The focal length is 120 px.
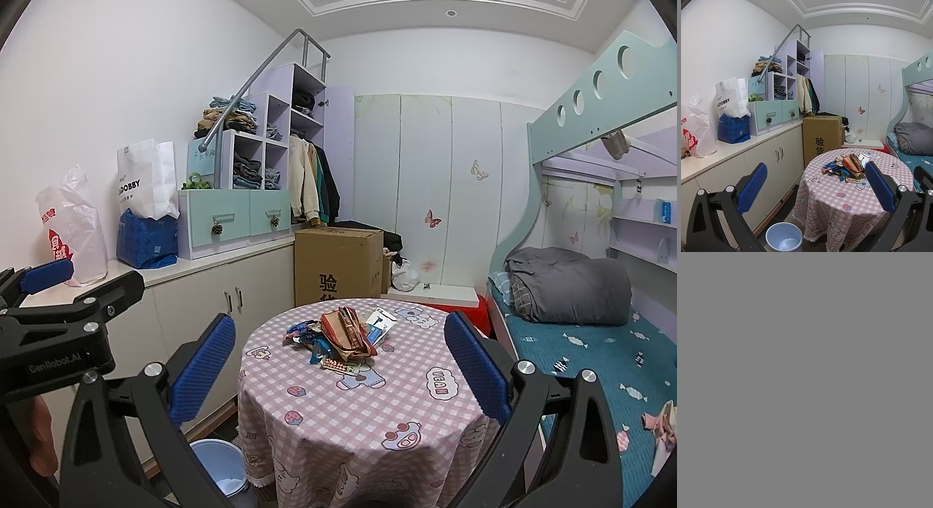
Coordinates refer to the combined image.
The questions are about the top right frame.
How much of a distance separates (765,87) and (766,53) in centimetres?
75.9

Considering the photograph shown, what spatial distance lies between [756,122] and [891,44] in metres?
2.412

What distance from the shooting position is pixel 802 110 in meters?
1.577

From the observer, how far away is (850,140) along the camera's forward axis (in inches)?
69.41

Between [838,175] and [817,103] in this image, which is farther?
[817,103]

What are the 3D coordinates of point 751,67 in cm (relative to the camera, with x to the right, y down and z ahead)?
(-67.7, -70.7, 121.5)

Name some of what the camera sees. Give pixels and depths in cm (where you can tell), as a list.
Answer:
- long white cabinet counter (723,153): 60.5 cm
- pale blue bin (784,237)
- cardboard box (822,139): 141.1 cm
- pink checked cloth (853,205): 31.3 cm

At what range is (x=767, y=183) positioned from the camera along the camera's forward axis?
90.8 cm

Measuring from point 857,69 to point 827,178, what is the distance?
1853 mm

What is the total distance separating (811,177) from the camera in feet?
1.676

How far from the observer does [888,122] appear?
166.2 cm

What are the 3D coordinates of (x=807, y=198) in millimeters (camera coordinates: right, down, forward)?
(-3, 371, 530)

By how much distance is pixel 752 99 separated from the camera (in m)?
1.108

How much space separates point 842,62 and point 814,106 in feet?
3.177

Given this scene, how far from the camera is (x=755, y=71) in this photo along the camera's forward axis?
1172mm

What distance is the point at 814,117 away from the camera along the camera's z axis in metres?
1.541

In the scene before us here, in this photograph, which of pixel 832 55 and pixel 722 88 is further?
pixel 832 55

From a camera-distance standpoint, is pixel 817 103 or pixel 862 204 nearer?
pixel 862 204
